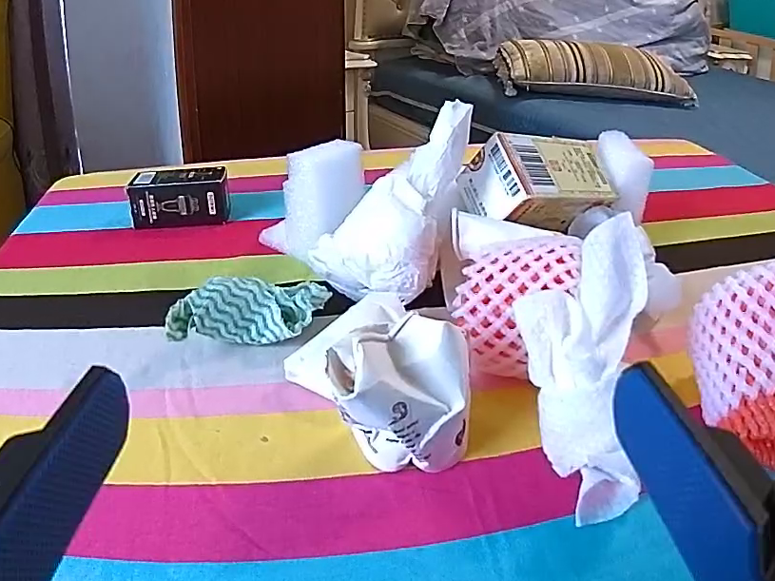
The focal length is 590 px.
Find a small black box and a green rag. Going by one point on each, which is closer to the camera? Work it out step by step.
Small black box: pixel (178, 198), depth: about 46.1 cm
Green rag: pixel (240, 309), depth: about 31.3 cm
Compare the depths: 31.3 < 46.1
Closer to the camera: green rag
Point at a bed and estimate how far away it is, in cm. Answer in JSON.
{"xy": [754, 144], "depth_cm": 112.5}
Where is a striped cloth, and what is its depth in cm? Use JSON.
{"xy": [278, 579], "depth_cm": 18.7}
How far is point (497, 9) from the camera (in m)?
1.77
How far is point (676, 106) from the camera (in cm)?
143.0
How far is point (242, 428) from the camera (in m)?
0.26
